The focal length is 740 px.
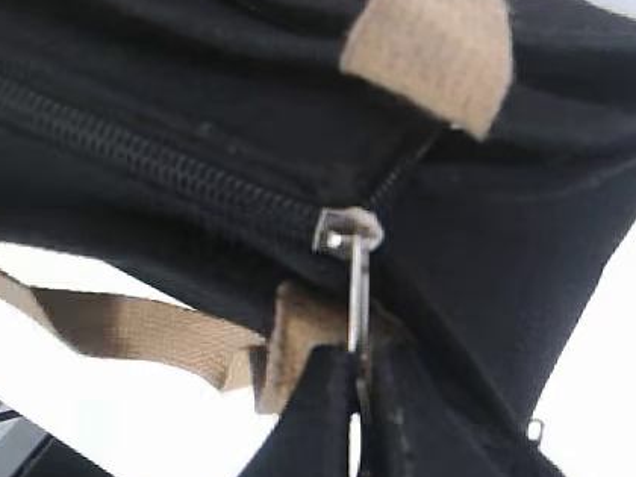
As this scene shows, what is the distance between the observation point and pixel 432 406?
0.095m

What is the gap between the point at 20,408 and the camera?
0.380 meters

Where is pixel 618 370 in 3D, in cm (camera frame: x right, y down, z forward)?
(12.1, 5.3, 29.2)

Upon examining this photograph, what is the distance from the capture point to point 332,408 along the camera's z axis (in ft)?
0.312

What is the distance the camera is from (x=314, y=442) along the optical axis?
0.087 metres

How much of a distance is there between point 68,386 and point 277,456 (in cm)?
31.0

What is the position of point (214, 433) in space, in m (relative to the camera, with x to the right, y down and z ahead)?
(-0.048, 0.091, 0.351)

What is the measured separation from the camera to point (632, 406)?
0.293 metres

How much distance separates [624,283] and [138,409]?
0.228 meters

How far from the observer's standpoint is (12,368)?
0.376 metres

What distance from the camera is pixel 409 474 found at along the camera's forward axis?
0.265ft

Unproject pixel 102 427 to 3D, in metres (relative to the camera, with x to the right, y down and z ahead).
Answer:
(-0.104, 0.092, 0.368)

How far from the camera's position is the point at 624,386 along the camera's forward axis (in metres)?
0.292

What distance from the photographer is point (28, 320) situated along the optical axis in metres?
0.367
